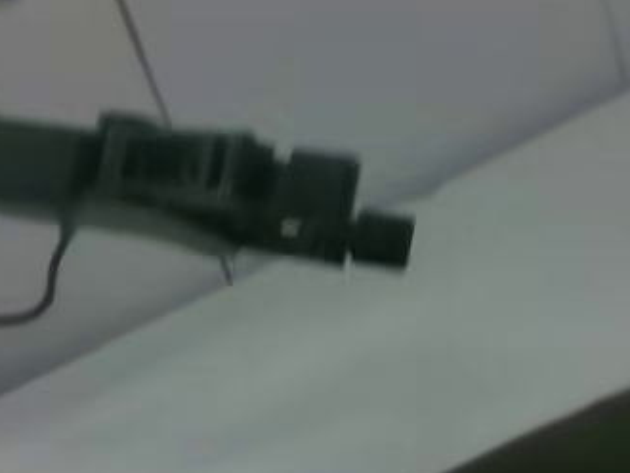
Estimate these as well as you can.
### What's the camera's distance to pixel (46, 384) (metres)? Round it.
0.78 m

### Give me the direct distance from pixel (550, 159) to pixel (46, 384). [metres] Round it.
0.40 m

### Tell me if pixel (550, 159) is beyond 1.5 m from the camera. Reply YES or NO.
NO

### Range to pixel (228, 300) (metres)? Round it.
0.81 m

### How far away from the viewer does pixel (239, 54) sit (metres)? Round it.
0.85 m

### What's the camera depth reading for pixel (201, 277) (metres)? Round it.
0.86 m

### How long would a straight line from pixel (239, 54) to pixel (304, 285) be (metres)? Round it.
0.18 m

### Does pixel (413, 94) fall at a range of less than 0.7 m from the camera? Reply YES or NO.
NO

